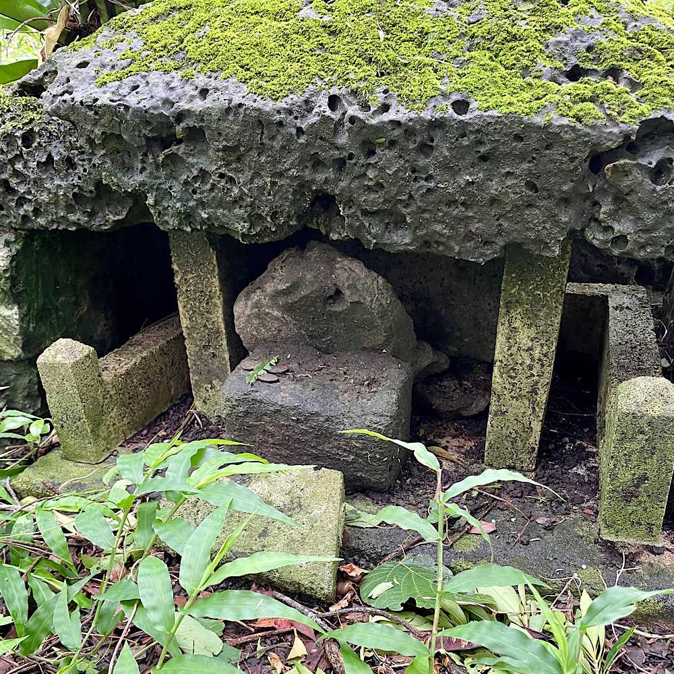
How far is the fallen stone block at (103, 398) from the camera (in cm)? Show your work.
Edge pixels: (48, 409), (190, 379)
True span ≈ 21.0 cm
Span in pixels = √((190 - 48)² + (409 - 379)²) = 145 px
Focal length ≈ 880 px
Depth = focal length · true span / span in pixels = 880 · 21.0 / 145 = 127.4 cm
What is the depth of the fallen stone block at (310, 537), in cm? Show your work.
Edge pixels: (176, 514), (344, 513)
True span ≈ 19.9 cm
Span in pixels = √((344 - 176)² + (514 - 513)²) = 168 px
Depth = focal length · true span / span in pixels = 880 · 19.9 / 168 = 104.2 cm
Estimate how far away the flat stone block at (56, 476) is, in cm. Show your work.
Edge pixels: (13, 478), (109, 468)
True span ≈ 13.5 cm
Span in pixels = √((109 - 13)² + (478 - 468)²) = 97 px
Depth = focal length · true span / span in pixels = 880 · 13.5 / 97 = 122.5 cm
